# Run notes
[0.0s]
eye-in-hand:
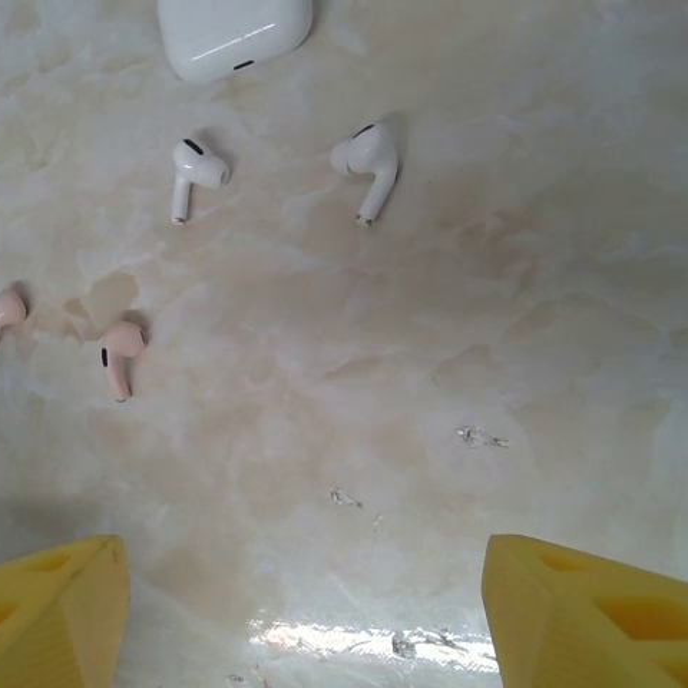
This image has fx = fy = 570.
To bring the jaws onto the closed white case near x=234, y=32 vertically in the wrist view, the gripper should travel 8.8 cm up.
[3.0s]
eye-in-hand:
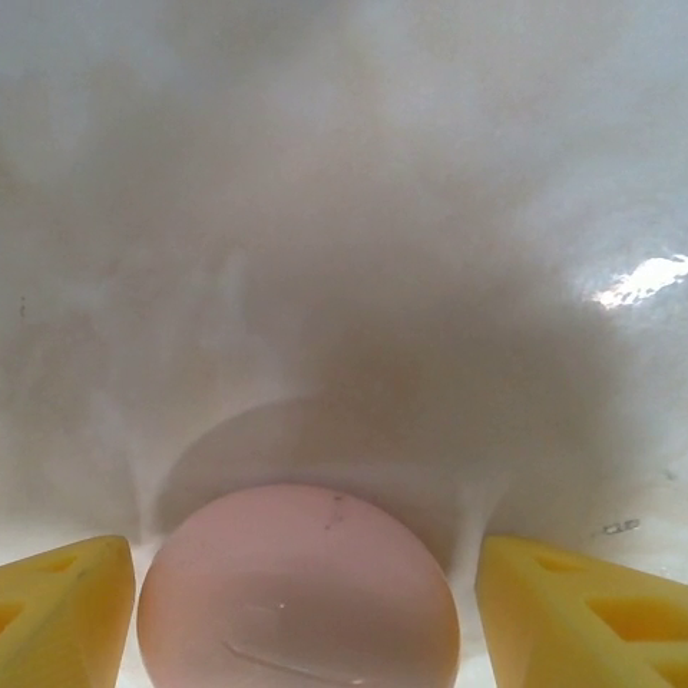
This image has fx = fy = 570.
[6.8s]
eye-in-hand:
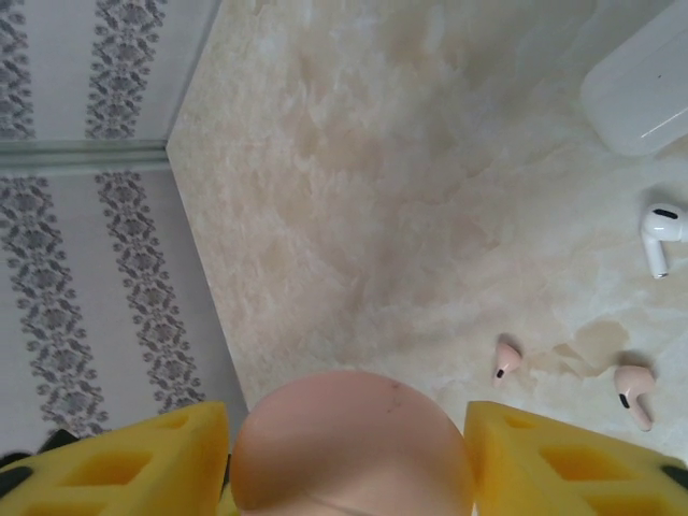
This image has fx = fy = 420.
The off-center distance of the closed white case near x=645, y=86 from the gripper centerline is 11.8 cm to the right.
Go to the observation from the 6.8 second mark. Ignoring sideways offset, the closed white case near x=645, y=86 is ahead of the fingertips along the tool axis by 10.9 cm.
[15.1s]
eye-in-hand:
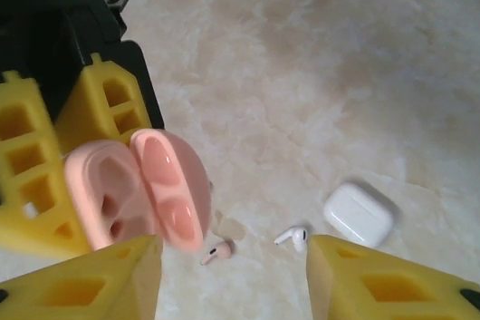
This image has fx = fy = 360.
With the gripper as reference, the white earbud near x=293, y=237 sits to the right.
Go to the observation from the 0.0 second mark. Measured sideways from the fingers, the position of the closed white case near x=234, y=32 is 2.5 cm to the left.
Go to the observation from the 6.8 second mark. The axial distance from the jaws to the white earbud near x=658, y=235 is 9.6 cm.
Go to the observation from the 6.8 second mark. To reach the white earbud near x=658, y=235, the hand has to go right.
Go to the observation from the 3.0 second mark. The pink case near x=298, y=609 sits 1.4 cm from the gripper's fingertips.
